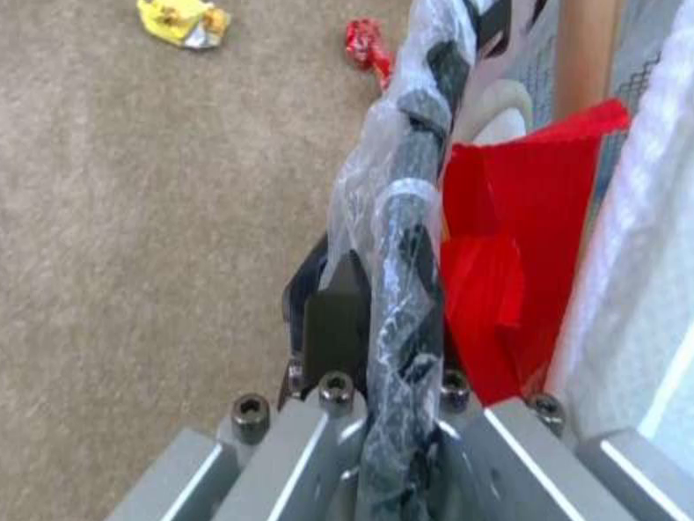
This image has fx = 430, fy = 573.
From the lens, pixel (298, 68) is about 0.590 m away.
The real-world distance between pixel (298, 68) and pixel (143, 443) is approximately 0.402 m.
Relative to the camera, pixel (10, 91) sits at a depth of 0.464 m.
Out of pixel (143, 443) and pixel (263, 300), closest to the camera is pixel (143, 443).
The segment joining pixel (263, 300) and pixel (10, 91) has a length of 0.334 m.
